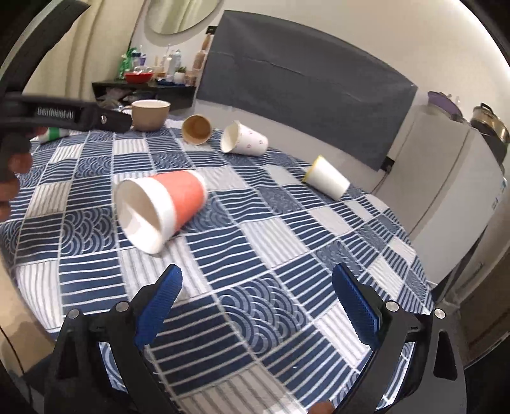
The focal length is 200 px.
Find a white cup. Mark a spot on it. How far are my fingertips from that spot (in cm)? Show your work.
Where the fingertips would meet: at (255, 266), depth ≈ 12.9 cm
White cup: at (239, 138), depth ≈ 38.1 cm
Forward = object depth - fingertip depth = 38.1 - 12.9 = 25.2 cm
Right of the fingertips ≈ -3.0 cm
Down from the fingertips ≈ -18.6 cm
Total distance = √(forward² + right² + down²) = √(25.2² + (-3.0)² + (-18.6)²) = 31.5 cm
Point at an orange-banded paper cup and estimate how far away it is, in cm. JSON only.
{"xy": [155, 206], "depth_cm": 14.3}
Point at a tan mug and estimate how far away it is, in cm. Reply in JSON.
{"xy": [149, 114], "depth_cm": 36.3}
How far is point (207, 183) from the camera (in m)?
0.30
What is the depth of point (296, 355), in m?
0.14
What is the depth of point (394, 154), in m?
0.89
